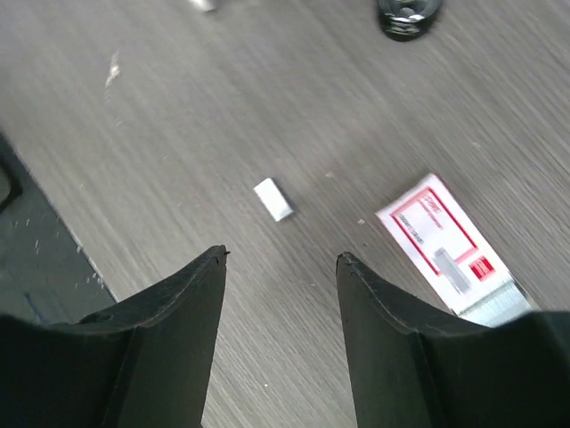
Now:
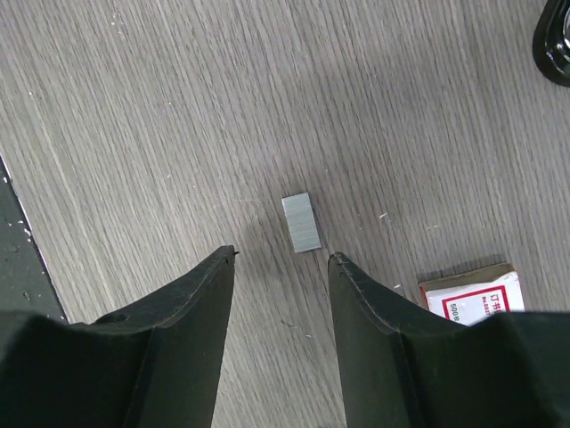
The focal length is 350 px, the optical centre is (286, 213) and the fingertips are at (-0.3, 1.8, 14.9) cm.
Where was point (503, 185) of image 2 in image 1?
[403, 120]
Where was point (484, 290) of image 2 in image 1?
[417, 195]
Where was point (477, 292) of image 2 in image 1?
[413, 199]
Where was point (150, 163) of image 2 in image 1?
[165, 201]
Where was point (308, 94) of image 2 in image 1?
[250, 115]
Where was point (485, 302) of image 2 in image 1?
[423, 204]
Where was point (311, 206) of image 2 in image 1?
[276, 186]
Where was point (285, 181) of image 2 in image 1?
[254, 177]
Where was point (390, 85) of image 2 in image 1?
[299, 89]
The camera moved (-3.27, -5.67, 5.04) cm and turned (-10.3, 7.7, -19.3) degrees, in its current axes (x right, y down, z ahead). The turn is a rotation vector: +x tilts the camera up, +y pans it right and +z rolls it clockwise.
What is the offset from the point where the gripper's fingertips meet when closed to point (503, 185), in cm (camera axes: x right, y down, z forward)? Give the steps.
Same point in image 1: (403, 120)
Lens distortion: small
Corrected for the turn = (403, 120) rotated by (10.3, -7.7, 19.3) degrees = (393, 93)
Disparity in x = 393 - 503 = -110 px
Pixels from centre = 393 - 286 = 107 px
Depth = (focal length · move right - pixels from centre · move ahead) / disparity = (350 · (-3.27) - 107 · 5.04) / (-110) = (-1144.5 - 539.28) / (-110) = -1683.78 / (-110) = 15.3 cm
Right of the camera = (x - centre x) · depth / focal length = (503 - 286) · 15.3 / 350 = 9.5 cm
Down from the camera = (y - centre y) · depth / focal length = (185 - 213) · 15.3 / 350 = -1.2 cm
From the fingertips = (right, down, depth) - fingertips = (9.5, -1.2, 15.3) - (-0.3, 1.8, 14.9) = (9.8, -3.0, 0.4) cm
Between the fingers? no
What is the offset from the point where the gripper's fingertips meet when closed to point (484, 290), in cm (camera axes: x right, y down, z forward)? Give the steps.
Same point in image 1: (417, 195)
Lens distortion: small
Corrected for the turn = (417, 195) rotated by (10.3, -7.7, 19.3) degrees = (377, 170)
Disparity in y = 170 - 290 = -120 px
Pixels from centre = 170 - 213 = -43 px
Depth = (focal length · move down - pixels from centre · move ahead) / disparity = (350 · (-5.67) - (-43) · 5.04) / (-120) = (-1984.5 - (-216.72)) / (-120) = -1767.78 / (-120) = 14.7 cm
Right of the camera = (x - centre x) · depth / focal length = (484 - 286) · 14.7 / 350 = 8.3 cm
Down from the camera = (y - centre y) · depth / focal length = (290 - 213) · 14.7 / 350 = 3.2 cm
From the fingertips = (right, down, depth) - fingertips = (8.3, 3.2, 14.7) - (-0.3, 1.8, 14.9) = (8.6, 1.4, -0.2) cm
Between the fingers? no
